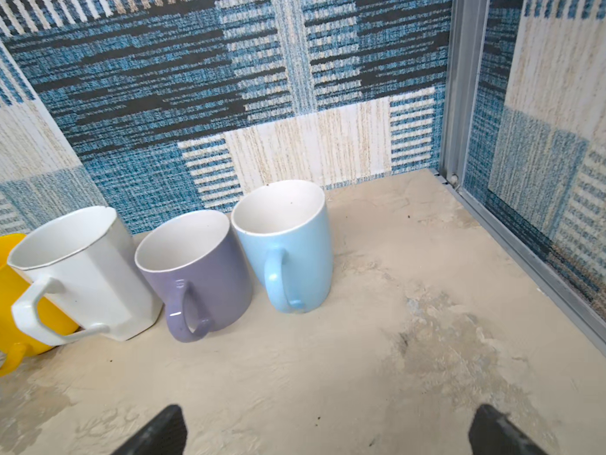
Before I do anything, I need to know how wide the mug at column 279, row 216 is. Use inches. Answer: About 2.9 in.
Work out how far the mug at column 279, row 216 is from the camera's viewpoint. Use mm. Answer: About 293 mm.
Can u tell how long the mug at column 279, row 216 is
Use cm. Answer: About 11.7 cm.
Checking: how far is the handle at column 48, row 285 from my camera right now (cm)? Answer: About 22.5 cm.
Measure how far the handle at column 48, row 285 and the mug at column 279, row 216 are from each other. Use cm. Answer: About 18.9 cm.
